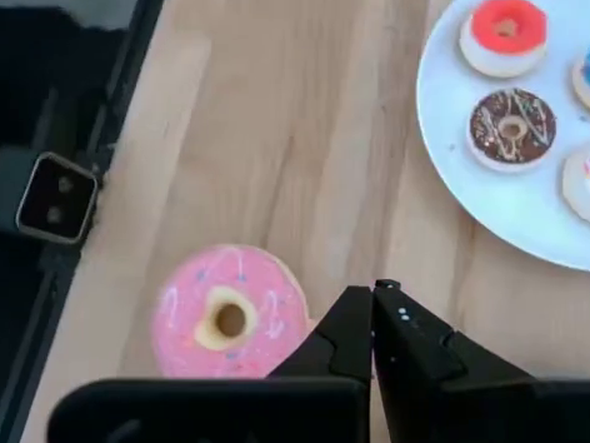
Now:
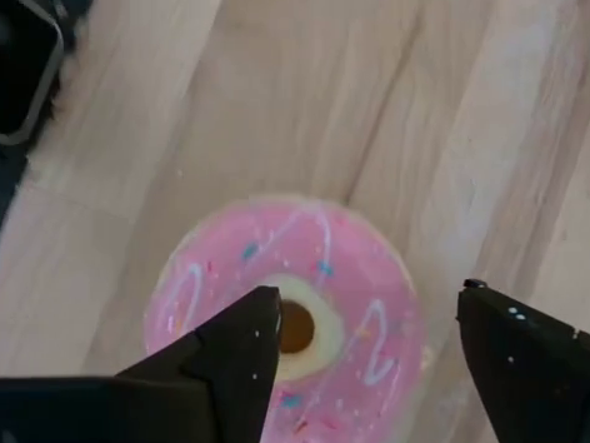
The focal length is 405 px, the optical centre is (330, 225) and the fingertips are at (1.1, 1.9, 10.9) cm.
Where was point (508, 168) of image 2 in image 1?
[356, 211]
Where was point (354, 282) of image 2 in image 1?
[257, 283]
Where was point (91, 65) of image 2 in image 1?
[113, 194]
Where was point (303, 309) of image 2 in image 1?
[233, 305]
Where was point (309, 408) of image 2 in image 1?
[241, 357]
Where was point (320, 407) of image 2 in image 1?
[247, 355]
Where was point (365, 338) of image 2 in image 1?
[266, 312]
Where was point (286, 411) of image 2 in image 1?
[229, 361]
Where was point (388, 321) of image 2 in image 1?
[278, 301]
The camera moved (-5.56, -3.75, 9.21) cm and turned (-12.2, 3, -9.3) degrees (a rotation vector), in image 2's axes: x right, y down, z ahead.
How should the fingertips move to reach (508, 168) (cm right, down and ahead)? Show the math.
Match in image 1: (356, 211)
Lens distortion: small
Corrected for the turn = (356, 211) rotated by (12.2, -3, 9.3) degrees = (344, 126)
Shift in x = 344 − 508 = -164 px
Pixels from centre = 344 − 330 = 14 px
Depth = (focal length × move right − pixels from centre × move ahead) / shift = (405 × (-5.56) − 14 × 9.21) / (-164) = (-2251.8 − 128.94) / (-164) = -2380.74 / (-164) = 14.5 cm
Right of the camera = (x − centre x) × depth / focal length = (508 − 330) × 14.5 / 405 = 6.4 cm
Down from the camera = (y − centre y) × depth / focal length = (168 − 225) × 14.5 / 405 = -2.0 cm
Offset = (right, down, depth) − fingertips = (6.4, -2.0, 14.5) − (1.1, 1.9, 10.9) = (5.3, -3.9, 3.6) cm
If I closed now, would that point be between the fingertips? no
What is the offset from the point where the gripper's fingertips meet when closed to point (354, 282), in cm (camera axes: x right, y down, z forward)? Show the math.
Match in image 1: (257, 283)
Lens distortion: small
Corrected for the turn = (257, 283) rotated by (12.2, -3, 9.3) degrees = (234, 182)
Shift in x = 234 − 354 = -120 px
Pixels from centre = 234 − 330 = -96 px
Depth = (focal length × move right − pixels from centre × move ahead) / shift = (405 × (-5.56) − (-96) × 9.21) / (-120) = (-2251.8 − (-884.16)) / (-120) = -1367.64 / (-120) = 11.4 cm
Right of the camera = (x − centre x) × depth / focal length = (354 − 330) × 11.4 / 405 = 0.7 cm
Down from the camera = (y − centre y) × depth / focal length = (282 − 225) × 11.4 / 405 = 1.6 cm
Offset = (right, down, depth) − fingertips = (0.7, 1.6, 11.4) − (1.1, 1.9, 10.9) = (-0.4, -0.3, 0.5) cm
If I closed now, would that point be between the fingertips? maybe
